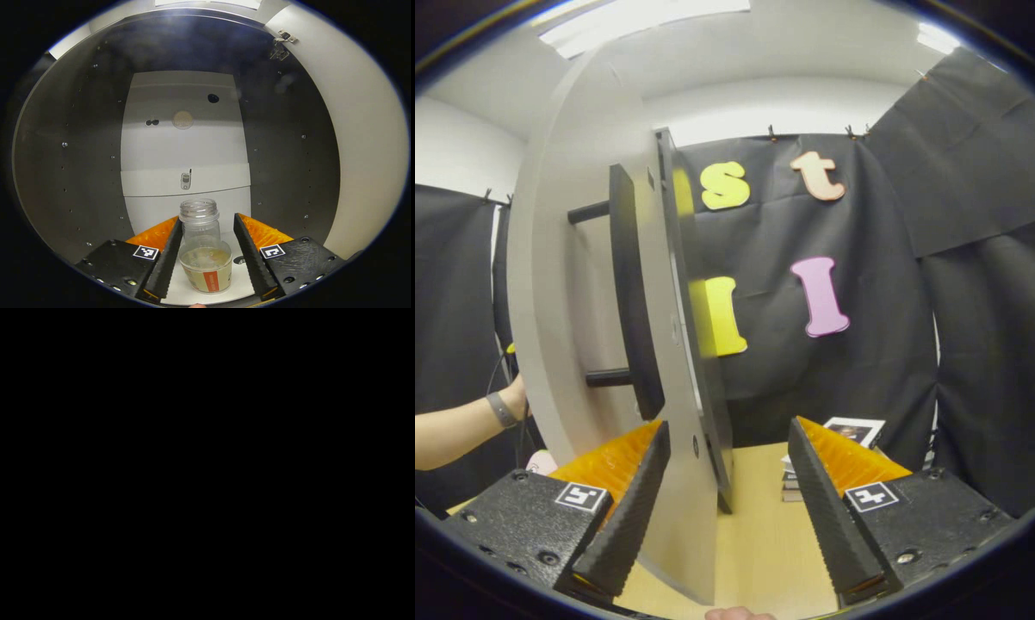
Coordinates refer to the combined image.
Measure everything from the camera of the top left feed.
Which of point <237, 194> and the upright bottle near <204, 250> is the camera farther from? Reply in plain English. Seen from the camera, of point <237, 194> and the upright bottle near <204, 250> the further one is point <237, 194>.
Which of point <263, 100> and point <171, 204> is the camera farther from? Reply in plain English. Seen from the camera, of point <263, 100> and point <171, 204> the further one is point <171, 204>.
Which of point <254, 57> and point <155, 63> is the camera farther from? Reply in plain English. Seen from the camera, of point <254, 57> and point <155, 63> the further one is point <155, 63>.
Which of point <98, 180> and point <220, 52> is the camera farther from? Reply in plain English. Seen from the camera, of point <98, 180> and point <220, 52> the further one is point <220, 52>.
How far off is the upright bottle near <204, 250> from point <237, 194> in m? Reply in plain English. Going straight from point <237, 194> to the upright bottle near <204, 250> covers 0.270 m.
